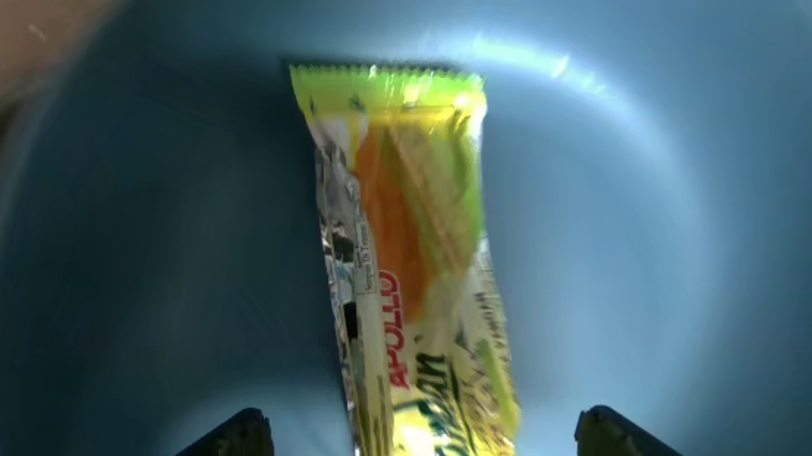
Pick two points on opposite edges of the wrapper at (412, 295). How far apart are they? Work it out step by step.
Real span ≈ 4.2 cm
Edges: (333, 304), (496, 286)
Span in the image = √((496 − 333)² + (304 − 286)²) = 164 px
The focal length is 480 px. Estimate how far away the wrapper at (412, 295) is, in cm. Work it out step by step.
Depth = focal length × real span ÷ span in the image = 480 × 4.2 ÷ 164 = 12.3 cm
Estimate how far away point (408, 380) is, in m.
0.12
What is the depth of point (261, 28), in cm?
10.6
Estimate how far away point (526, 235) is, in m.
0.15
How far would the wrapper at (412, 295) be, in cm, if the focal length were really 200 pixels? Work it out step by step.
Depth = focal length × real span ÷ span in the image = 200 × 4.2 ÷ 164 = 5.1 cm
